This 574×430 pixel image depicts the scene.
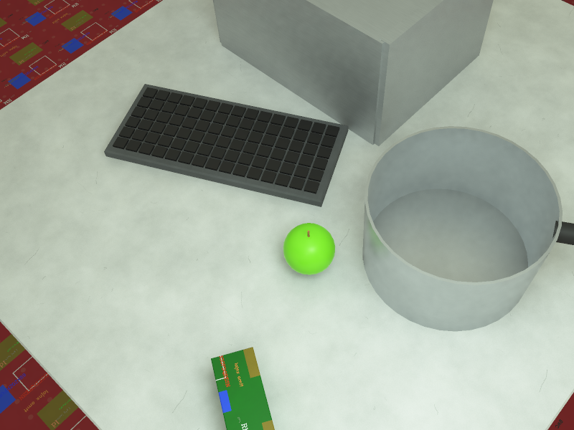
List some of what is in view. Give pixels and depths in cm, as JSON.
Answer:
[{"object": "pot", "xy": [458, 226], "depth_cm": 78.9}, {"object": "keyboard", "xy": [230, 143], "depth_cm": 86.6}]

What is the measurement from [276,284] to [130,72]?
421 millimetres

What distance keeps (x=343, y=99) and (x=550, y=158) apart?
0.28 metres

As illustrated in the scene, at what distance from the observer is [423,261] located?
76.5cm

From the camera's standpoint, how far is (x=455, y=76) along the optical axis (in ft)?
3.06

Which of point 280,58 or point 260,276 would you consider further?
point 280,58

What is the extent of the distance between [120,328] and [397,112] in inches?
17.16

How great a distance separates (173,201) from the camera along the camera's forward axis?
0.83m

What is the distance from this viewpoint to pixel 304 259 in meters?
0.73

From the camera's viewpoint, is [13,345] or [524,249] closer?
[524,249]

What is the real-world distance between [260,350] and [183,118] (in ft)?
1.14

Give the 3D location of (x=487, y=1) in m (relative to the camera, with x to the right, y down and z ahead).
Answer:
(0.264, -0.282, 0.861)

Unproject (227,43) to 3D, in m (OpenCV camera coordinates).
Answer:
(-0.088, -0.256, 0.976)

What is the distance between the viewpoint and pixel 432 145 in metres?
0.75

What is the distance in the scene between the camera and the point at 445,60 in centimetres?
87.2

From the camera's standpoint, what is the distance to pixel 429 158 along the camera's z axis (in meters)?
0.77

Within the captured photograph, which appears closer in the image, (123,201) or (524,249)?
(524,249)

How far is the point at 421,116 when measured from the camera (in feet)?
2.94
